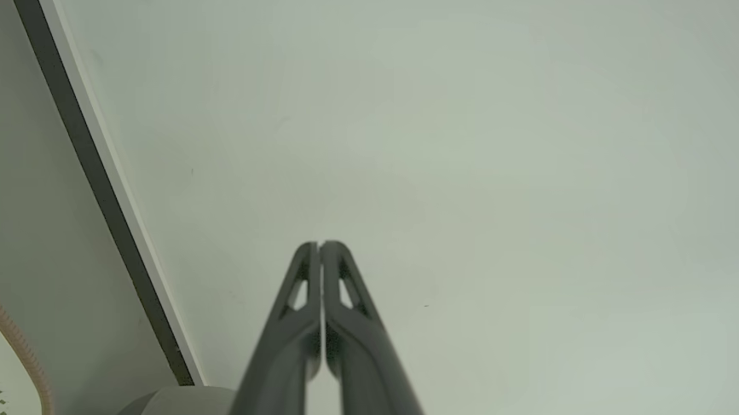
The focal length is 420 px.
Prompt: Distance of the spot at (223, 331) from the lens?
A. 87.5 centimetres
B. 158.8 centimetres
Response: A.

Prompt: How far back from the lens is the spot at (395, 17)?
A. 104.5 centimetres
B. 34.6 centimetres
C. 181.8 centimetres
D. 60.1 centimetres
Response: D.

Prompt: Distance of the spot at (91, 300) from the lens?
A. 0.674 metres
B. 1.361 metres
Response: A.

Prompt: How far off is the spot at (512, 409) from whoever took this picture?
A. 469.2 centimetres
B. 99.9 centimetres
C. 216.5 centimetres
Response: B.

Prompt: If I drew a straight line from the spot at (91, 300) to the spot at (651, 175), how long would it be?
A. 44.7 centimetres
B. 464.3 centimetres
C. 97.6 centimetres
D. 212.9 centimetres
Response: C.

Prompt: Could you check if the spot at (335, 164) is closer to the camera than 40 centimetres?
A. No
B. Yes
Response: A.

